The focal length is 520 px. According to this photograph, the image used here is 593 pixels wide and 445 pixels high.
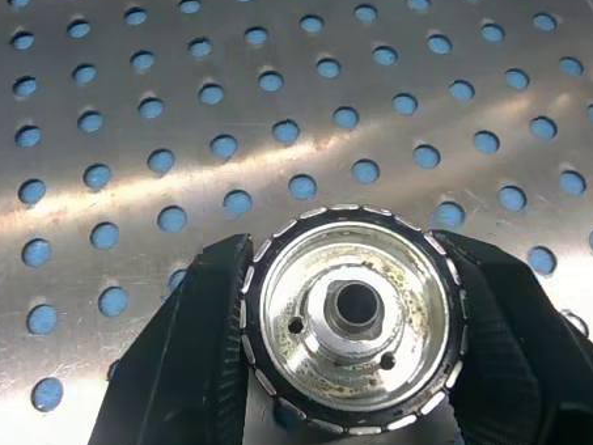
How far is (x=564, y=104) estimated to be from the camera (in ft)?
0.481

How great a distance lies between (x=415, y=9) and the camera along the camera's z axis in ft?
0.517

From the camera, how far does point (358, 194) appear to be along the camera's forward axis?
0.444ft

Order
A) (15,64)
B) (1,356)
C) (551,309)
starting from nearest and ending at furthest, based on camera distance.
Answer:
(551,309)
(1,356)
(15,64)

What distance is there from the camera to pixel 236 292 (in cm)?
8.0

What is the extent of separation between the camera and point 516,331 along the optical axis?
0.069 m

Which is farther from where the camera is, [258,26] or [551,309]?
[258,26]

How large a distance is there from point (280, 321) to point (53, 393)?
0.064 metres

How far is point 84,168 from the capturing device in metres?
0.135

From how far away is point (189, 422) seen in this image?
0.195 feet

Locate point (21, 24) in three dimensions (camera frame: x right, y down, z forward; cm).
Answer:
(-8.5, -6.1, 15.2)

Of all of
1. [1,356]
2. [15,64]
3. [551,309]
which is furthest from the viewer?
[15,64]

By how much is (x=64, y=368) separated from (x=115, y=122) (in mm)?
65

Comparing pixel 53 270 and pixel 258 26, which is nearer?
pixel 53 270

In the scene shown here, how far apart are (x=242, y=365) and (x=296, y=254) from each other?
2.0 centimetres

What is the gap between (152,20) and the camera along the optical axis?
6.03 inches

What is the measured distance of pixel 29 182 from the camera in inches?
5.23

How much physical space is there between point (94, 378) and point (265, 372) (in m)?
0.054

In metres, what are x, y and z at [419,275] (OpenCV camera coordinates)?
(0.020, 0.008, 0.085)

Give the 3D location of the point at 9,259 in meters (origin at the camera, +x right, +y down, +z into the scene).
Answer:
(-0.071, 0.009, 0.125)

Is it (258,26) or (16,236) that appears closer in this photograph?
(16,236)

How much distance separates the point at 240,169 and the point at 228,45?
0.042 metres
